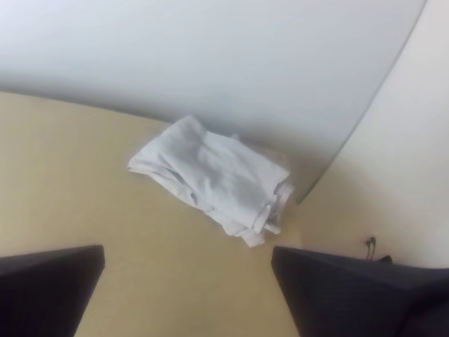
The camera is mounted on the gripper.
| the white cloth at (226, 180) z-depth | 469 mm |
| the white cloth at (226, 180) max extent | 265 mm |
